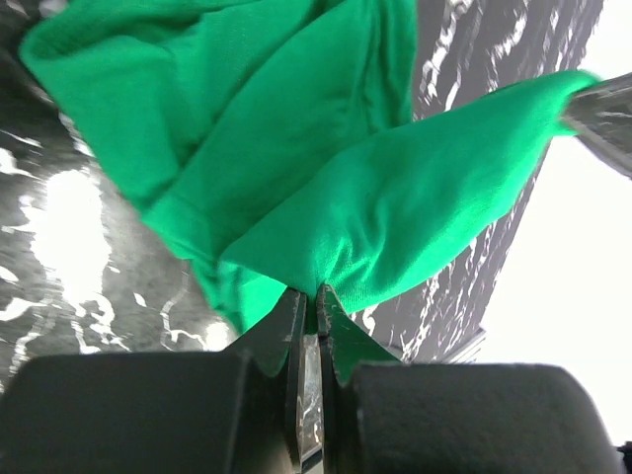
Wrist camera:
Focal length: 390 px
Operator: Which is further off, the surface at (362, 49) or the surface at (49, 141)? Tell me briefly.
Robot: The surface at (362, 49), by depth.
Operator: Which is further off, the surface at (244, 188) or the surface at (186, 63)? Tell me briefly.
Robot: The surface at (244, 188), by depth.
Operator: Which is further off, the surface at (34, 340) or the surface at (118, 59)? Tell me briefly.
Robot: The surface at (34, 340), by depth.
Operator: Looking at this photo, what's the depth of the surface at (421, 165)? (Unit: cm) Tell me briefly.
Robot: 18.4 cm.
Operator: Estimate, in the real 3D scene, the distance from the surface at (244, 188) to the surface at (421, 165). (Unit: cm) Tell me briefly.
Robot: Best guess: 10.0 cm.
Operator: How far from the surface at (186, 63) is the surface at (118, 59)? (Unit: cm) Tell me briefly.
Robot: Estimated: 3.2 cm.
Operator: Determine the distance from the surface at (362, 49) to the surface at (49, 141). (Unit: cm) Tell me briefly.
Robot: Best guess: 18.4 cm.
